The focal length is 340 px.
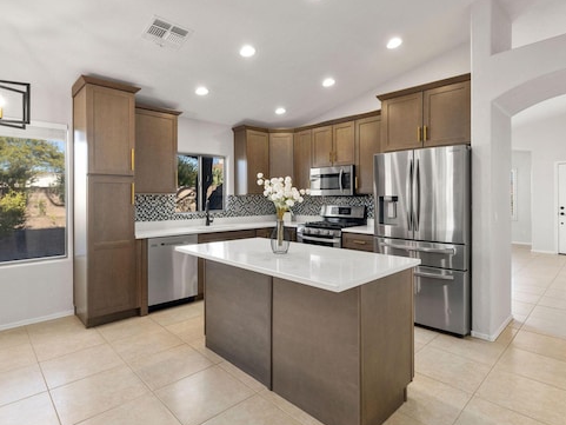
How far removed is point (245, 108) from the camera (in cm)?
494

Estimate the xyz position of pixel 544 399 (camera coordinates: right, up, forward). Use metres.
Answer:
(1.75, -1.25, 2.39)

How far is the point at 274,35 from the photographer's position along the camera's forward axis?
338cm

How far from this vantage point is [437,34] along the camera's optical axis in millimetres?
3785

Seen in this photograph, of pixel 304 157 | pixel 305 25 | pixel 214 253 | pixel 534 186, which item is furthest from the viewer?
pixel 534 186

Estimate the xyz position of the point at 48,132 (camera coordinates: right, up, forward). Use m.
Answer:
(-2.66, 0.91, 3.74)

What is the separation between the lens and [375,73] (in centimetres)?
455

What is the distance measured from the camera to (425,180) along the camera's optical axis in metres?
3.45

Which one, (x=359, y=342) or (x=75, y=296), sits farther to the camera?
(x=75, y=296)

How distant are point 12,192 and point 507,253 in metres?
5.35

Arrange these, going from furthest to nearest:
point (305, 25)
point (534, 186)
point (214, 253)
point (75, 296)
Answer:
point (534, 186), point (75, 296), point (305, 25), point (214, 253)

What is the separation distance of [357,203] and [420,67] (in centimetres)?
204

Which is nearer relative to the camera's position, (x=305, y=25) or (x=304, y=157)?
(x=305, y=25)

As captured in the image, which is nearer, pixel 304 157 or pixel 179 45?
pixel 179 45

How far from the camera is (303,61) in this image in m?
3.97

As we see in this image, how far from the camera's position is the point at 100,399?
2.33 meters

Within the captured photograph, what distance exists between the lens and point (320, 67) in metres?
4.17

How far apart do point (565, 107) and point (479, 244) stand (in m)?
5.89

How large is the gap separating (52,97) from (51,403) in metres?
3.09

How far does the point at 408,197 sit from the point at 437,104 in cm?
105

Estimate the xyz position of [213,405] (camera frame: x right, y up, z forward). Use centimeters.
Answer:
(-46, -127, 228)

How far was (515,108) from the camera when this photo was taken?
11.6 ft

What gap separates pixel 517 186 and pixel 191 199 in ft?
27.7
